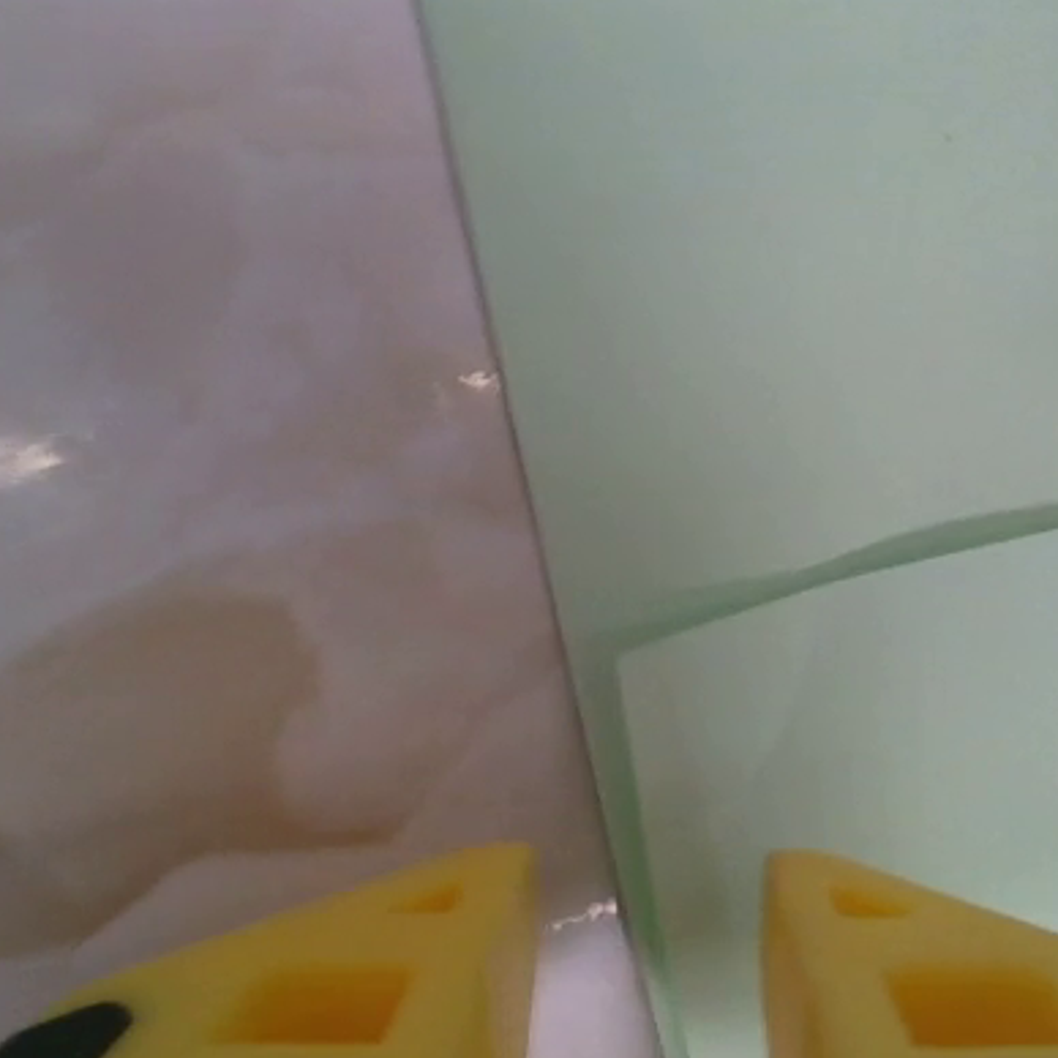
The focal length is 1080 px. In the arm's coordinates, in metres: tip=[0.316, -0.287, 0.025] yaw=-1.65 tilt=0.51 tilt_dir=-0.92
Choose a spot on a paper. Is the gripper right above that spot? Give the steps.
Paper: at (1051, 729)
Where the gripper would land: (609, 850)
Offset right in the picture ≈ 0.052 m
Offset up in the picture ≈ 0.006 m
Picture right, in the arm's axes = (cos(yaw), sin(yaw)) = (cos(-1.65), sin(-1.65)) = (-0.079, -0.997)
Picture up, in the arm's axes = (-sin(yaw), cos(yaw)) = (0.997, -0.079)
Move = offset right * picture right + offset up * picture up = 0.052 * (-0.079, -0.997) + 0.006 * (0.997, -0.079) = (0.002, -0.052) m
New position = tip + move = (0.316, -0.287) + (0.002, -0.052) = (0.318, -0.339) m
Length of the move = sqrt(0.002^2 + (-0.052)^2) = 0.052 m
Lined up (within 0.02 m)? 0.052 >= 0.02, so no
